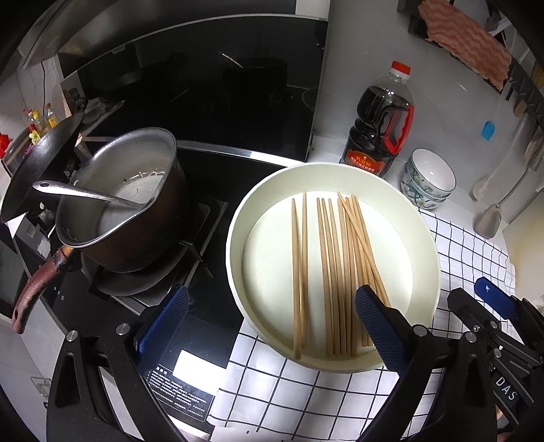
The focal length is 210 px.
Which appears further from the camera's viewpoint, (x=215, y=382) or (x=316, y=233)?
(x=316, y=233)

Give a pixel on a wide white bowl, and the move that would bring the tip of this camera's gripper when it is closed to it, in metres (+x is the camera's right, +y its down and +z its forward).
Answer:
(235, 238), offset (-0.044, -0.022, 0.119)

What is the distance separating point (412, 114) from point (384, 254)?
0.234m

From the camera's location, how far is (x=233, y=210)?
1.155 ft

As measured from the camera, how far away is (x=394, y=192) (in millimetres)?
293

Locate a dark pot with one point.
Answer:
(122,204)

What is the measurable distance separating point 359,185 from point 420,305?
214mm

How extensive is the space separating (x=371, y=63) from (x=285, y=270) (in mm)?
395

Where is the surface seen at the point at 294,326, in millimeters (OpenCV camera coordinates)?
(27, 120, 233)

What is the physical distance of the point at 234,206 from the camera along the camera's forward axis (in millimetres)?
358

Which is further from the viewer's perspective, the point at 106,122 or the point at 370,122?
the point at 106,122

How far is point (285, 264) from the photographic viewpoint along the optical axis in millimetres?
279

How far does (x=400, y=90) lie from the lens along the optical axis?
9.07 inches

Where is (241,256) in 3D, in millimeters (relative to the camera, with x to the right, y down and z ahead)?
(-41, 39, 273)

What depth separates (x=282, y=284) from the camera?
10.37 inches

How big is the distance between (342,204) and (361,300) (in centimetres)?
25.1

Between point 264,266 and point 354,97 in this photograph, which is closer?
point 264,266

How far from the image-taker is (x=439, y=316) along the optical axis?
10.03 inches

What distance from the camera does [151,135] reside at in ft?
0.776
